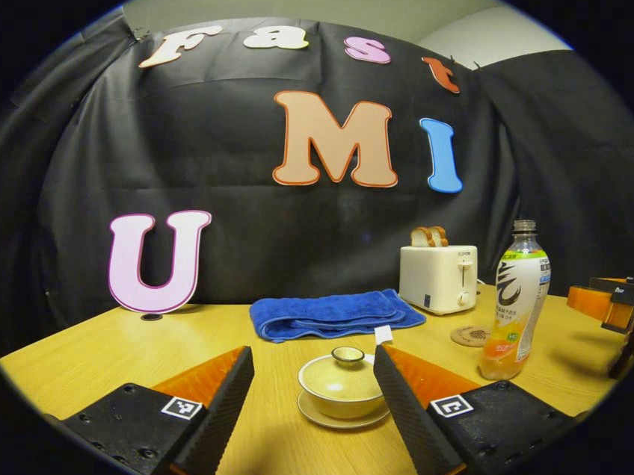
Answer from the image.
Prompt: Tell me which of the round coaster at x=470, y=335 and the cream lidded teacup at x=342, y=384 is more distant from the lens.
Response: The round coaster is farther.

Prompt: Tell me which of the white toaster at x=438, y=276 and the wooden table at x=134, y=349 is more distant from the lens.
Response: The white toaster is farther.

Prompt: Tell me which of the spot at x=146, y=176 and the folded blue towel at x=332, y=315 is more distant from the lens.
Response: The spot at x=146, y=176 is farther.

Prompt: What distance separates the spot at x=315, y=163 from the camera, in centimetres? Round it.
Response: It's about 60 centimetres away.

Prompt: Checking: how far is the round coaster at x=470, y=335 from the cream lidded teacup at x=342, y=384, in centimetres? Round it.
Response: Close to 31 centimetres.

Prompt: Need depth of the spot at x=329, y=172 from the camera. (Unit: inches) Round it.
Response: Its depth is about 24 inches.

